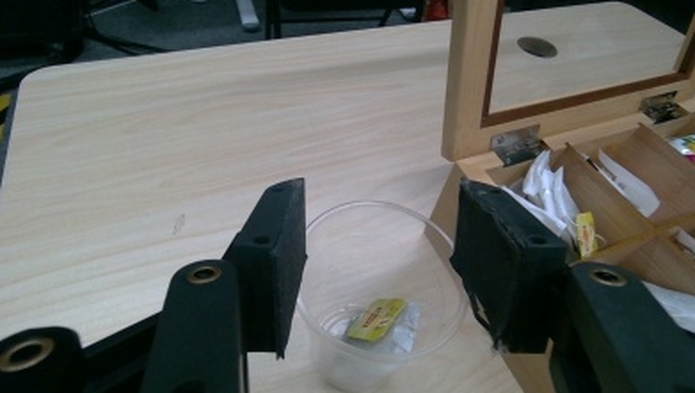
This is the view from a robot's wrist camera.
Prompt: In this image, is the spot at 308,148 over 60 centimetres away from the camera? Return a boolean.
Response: False

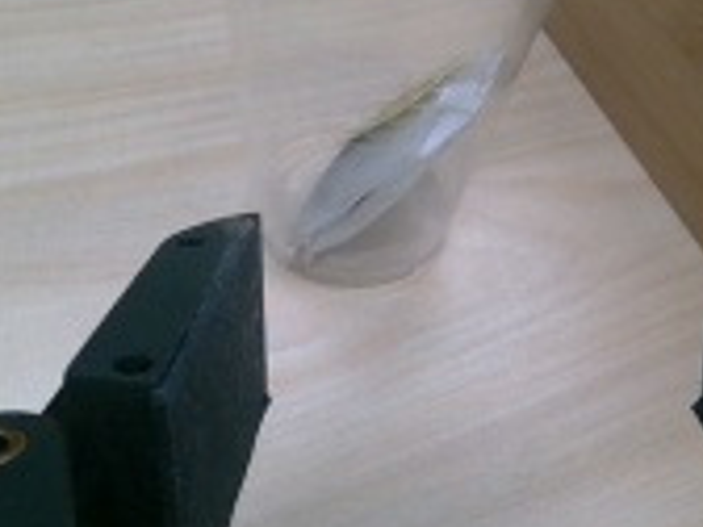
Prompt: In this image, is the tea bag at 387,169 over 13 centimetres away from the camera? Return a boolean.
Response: True

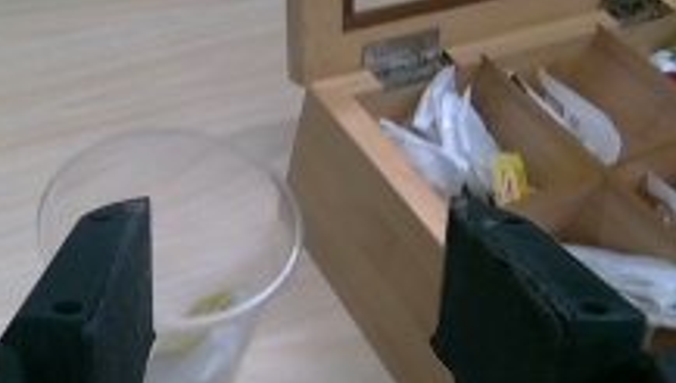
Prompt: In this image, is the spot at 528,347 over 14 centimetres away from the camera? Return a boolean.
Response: False

